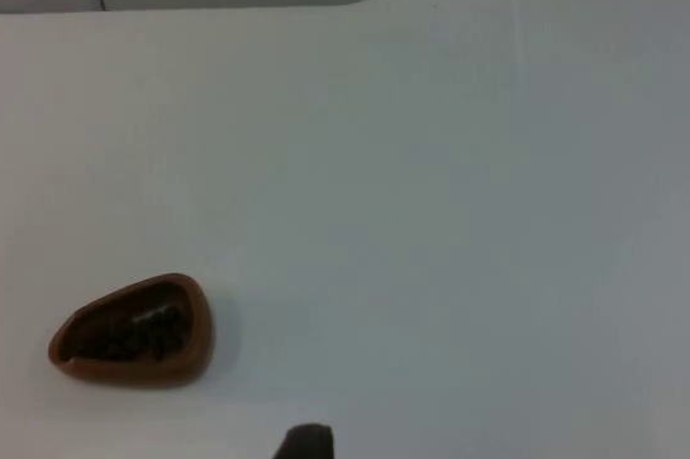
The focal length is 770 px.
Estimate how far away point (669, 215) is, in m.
0.524
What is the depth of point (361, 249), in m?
0.522
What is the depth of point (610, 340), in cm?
46.1
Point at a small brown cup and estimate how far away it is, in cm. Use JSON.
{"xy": [179, 290], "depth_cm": 48.2}
